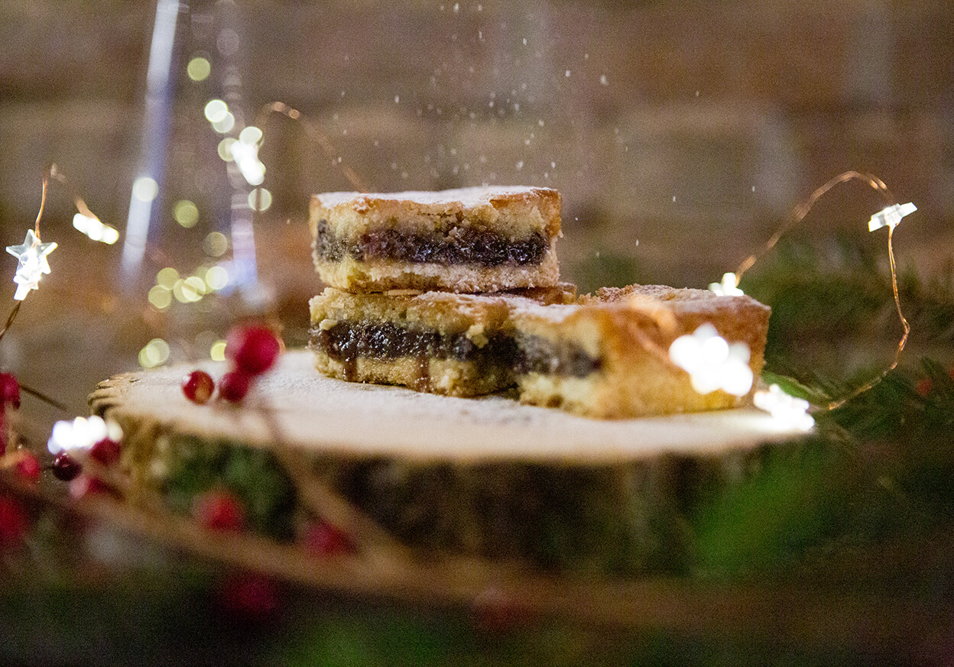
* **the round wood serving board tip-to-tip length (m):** 0.193
